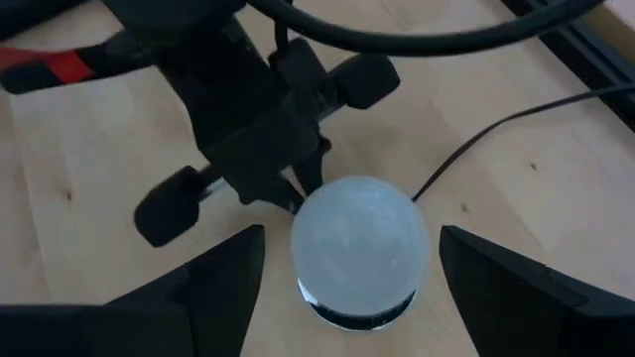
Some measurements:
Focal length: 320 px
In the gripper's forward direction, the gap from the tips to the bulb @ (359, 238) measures 0.7 in.
